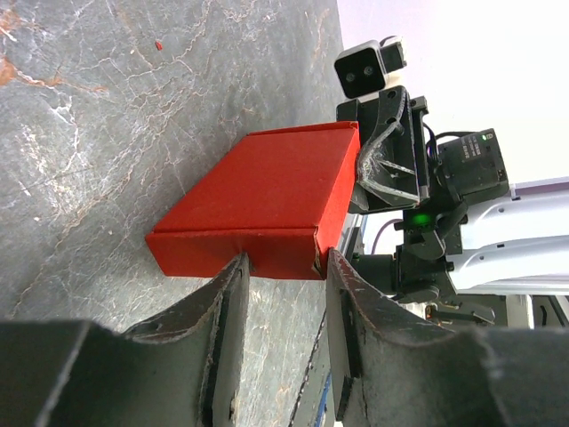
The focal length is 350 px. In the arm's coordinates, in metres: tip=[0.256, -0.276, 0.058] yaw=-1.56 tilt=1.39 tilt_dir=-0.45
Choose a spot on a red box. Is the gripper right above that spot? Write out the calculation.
Red box: at (273, 202)
Where the gripper would land: (284, 259)
Offset right in the picture ≈ 0.002 m
Offset up in the picture ≈ 0.026 m
Picture right, in the arm's axes = (cos(yaw), sin(yaw)) = (cos(-1.56), sin(-1.56)) = (0.011, -1.000)
Picture up, in the arm's axes = (-sin(yaw), cos(yaw)) = (1.000, 0.011)
Move = offset right · picture right + offset up · picture up = 0.002 · (0.011, -1.000) + 0.026 · (1.000, 0.011) = (0.026, -0.002) m
Target = tip + move = (0.256, -0.276) + (0.026, -0.002) = (0.282, -0.278) m
Length of the move = √(0.026² + (-0.002)²) = 0.026 m
Lined up (within 0.02 m)? 0.026 ≥ 0.02, so no
